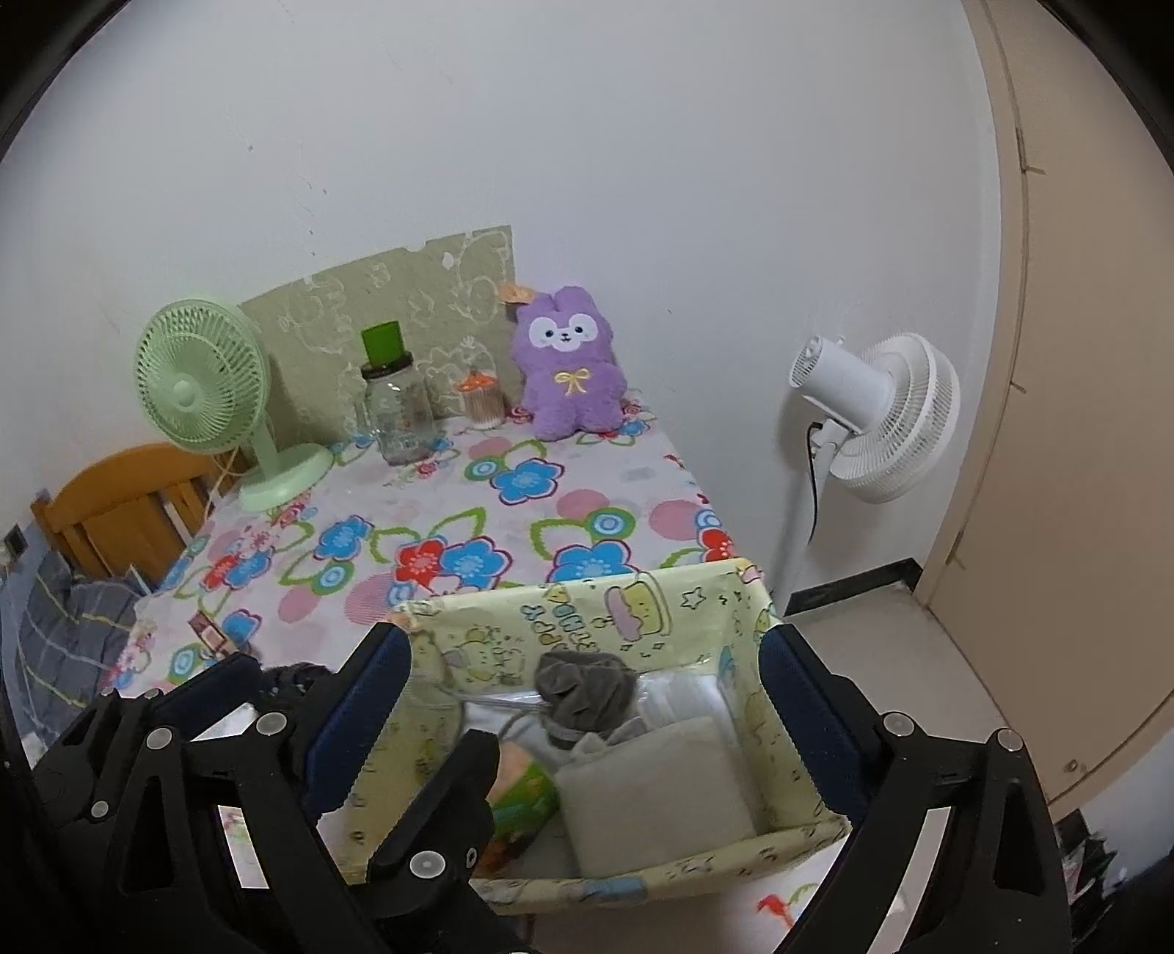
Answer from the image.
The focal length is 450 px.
If the two vertical halves of the frame changed places, would the white floor fan be found to the left of the centre line?
Options: yes | no
yes
To stop the purple plush bunny from being pushed sideways into the white floor fan, which side of the purple plush bunny should a stopper go on, right or left, as the camera sees it?
Options: left | right
right
